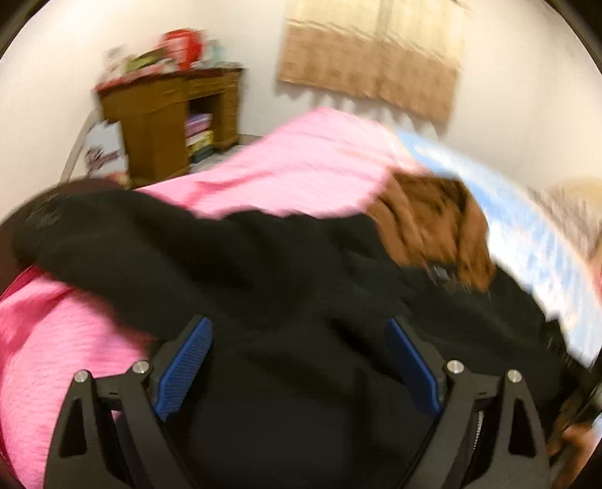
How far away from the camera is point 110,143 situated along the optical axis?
3.382 ft

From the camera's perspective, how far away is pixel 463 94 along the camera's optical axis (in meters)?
1.375

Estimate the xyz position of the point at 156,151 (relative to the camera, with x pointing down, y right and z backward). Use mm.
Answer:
(-563, -850, -1138)

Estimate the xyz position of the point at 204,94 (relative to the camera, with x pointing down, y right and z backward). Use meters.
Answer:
(-1.091, -0.683, -1.355)

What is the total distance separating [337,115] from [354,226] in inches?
38.06

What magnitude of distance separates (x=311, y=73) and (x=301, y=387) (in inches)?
83.37

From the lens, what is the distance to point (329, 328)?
153 mm

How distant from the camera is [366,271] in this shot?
7.94 inches

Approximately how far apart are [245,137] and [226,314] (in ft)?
7.581

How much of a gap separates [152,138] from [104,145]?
1.314 ft

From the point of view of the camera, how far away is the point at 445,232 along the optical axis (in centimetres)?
30.4

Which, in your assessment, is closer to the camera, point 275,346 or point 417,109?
point 275,346

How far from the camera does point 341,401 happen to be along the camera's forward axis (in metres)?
0.121

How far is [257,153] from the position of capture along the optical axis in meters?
0.474

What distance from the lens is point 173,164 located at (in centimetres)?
131.5

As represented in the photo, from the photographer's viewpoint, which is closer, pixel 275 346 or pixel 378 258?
pixel 275 346

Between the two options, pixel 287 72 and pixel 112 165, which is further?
pixel 287 72

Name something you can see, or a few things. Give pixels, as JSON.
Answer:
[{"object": "pink sheet", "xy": [63, 358]}]
